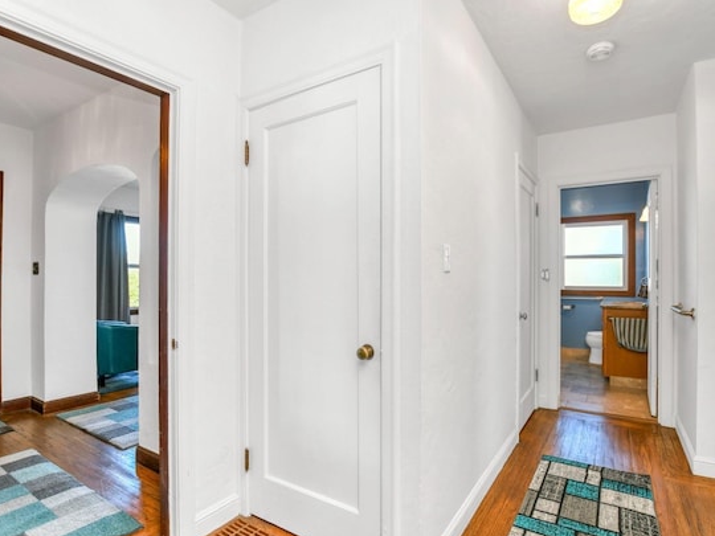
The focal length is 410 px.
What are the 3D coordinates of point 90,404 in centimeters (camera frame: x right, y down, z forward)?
(-250, 128, 397)

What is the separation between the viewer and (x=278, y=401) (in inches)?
77.6

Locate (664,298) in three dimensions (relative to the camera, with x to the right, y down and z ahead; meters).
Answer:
(2.46, 0.24, 3.19)

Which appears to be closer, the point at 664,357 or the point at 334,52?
the point at 334,52

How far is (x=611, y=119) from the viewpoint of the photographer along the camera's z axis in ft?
10.9

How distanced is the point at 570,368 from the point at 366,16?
16.0ft

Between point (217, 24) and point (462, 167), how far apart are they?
54.3 inches

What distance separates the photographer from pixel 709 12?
1988 mm

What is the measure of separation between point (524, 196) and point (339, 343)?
2268mm

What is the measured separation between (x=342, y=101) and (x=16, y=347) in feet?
13.0

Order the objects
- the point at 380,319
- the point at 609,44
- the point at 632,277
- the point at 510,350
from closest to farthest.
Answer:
the point at 380,319, the point at 609,44, the point at 510,350, the point at 632,277

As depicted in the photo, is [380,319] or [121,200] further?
[121,200]

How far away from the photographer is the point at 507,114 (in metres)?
2.76

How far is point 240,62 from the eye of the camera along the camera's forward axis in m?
2.14

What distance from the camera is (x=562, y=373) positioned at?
4.82 metres

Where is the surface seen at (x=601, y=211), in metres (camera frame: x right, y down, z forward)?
(3.48, -0.81, 5.70)

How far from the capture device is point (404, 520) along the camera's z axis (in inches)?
61.5

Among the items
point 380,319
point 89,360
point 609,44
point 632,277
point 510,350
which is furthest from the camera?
point 632,277

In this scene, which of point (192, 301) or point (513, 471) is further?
point (513, 471)

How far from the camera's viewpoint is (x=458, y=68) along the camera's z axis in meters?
1.91

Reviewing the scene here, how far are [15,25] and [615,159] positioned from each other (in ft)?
12.7

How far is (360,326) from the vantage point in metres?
1.70

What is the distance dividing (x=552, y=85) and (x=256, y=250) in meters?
2.30
